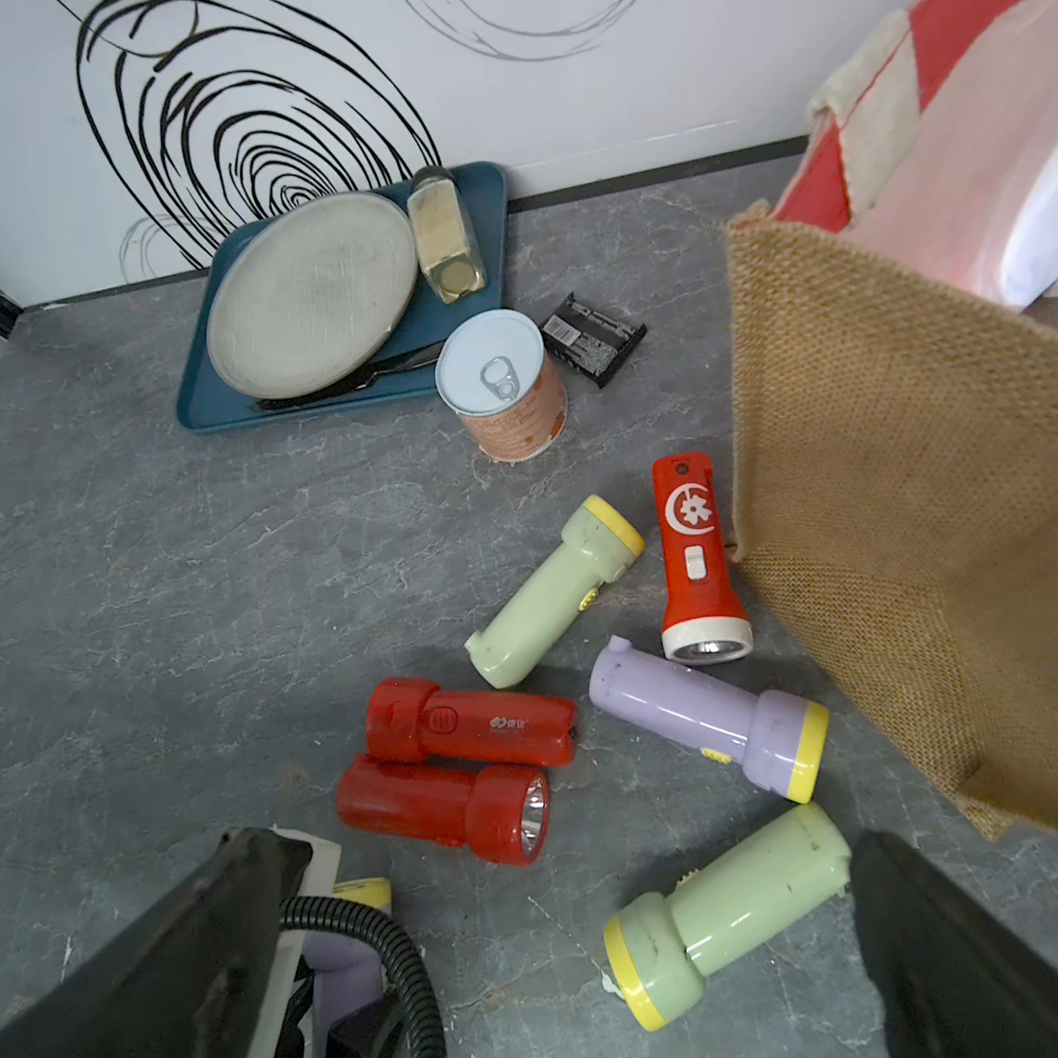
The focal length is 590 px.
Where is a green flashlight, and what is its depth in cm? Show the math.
Location: (670, 938)
Opposite edges: (619, 987), (831, 822)
Size in the image = sqrt((831 - 619)^2 + (987 - 822)^2) = 269 px
Physical size: about 11.9 cm
Depth = focal length * physical size / size in the image = 590 * 11.9 / 269 = 26.1 cm
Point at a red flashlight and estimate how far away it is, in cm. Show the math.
Location: (705, 622)
Opposite edges: (670, 456), (711, 662)
Size in the image = sqrt((711 - 670)^2 + (662 - 456)^2) = 210 px
Physical size: about 11.6 cm
Depth = focal length * physical size / size in the image = 590 * 11.6 / 210 = 32.6 cm
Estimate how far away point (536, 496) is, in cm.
41.3
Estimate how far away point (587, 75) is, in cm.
45.5
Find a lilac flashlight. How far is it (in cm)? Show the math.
Location: (764, 733)
Opposite edges: (592, 675), (820, 757)
Size in the image = sqrt((820 - 592)^2 + (757 - 675)^2) = 242 px
Physical size: about 11.8 cm
Depth = focal length * physical size / size in the image = 590 * 11.8 / 242 = 28.8 cm
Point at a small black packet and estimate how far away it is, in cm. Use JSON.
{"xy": [588, 336], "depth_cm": 43.1}
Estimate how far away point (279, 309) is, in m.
0.524
